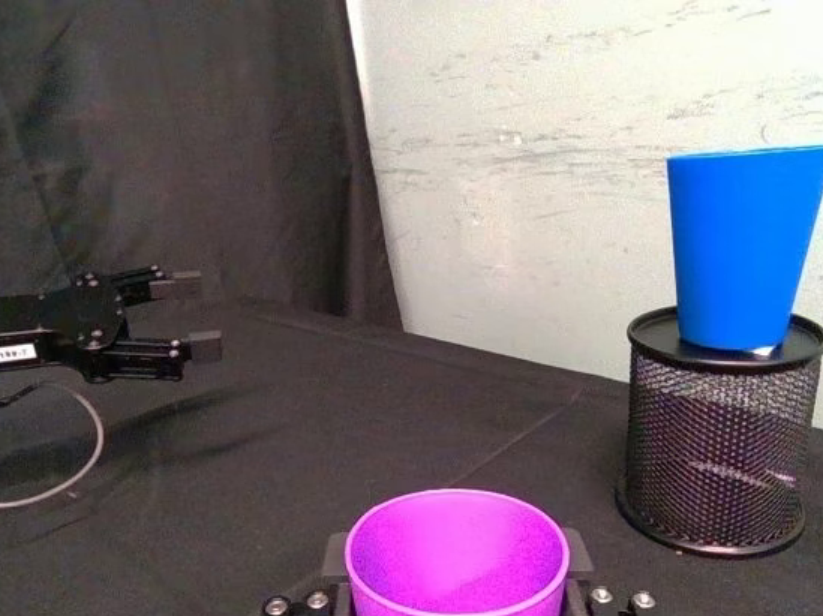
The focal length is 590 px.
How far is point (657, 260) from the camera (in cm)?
69.8
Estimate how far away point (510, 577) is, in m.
0.163
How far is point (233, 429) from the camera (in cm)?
45.1
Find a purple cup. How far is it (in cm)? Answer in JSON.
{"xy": [457, 570], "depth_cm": 16.6}
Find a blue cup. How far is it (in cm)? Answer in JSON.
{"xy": [744, 206], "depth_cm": 23.0}
